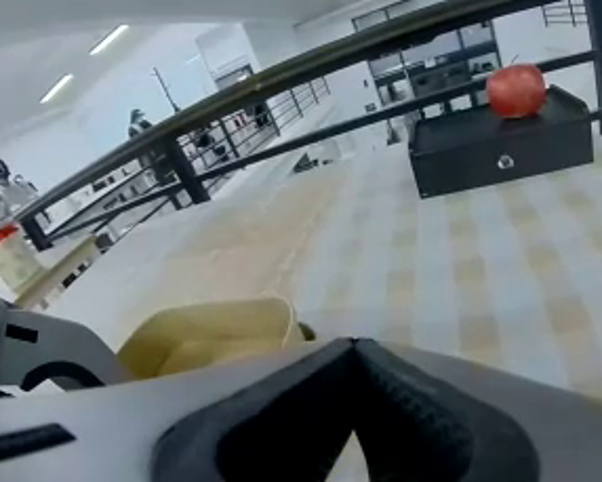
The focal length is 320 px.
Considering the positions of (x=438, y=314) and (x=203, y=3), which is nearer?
(x=438, y=314)

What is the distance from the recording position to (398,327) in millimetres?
275

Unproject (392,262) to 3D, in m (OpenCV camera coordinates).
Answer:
(0.102, 0.025, 0.350)

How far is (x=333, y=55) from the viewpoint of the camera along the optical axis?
29.28 inches

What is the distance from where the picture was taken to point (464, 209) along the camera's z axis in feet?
1.193

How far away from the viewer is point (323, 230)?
18.82 inches

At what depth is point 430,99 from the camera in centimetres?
77.5

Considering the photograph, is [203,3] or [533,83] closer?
[533,83]

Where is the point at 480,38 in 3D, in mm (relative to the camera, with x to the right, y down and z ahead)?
(3732, -4215, 5131)

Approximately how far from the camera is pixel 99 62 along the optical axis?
437.8 centimetres

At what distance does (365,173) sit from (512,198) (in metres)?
0.305

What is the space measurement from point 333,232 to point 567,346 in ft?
1.077

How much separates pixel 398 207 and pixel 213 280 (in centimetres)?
30.0

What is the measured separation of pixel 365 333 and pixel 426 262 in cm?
10.4

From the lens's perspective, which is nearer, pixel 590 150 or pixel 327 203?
pixel 590 150

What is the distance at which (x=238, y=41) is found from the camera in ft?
14.638

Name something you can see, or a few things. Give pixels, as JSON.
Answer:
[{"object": "container", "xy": [205, 333]}]

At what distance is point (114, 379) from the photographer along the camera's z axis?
169 mm
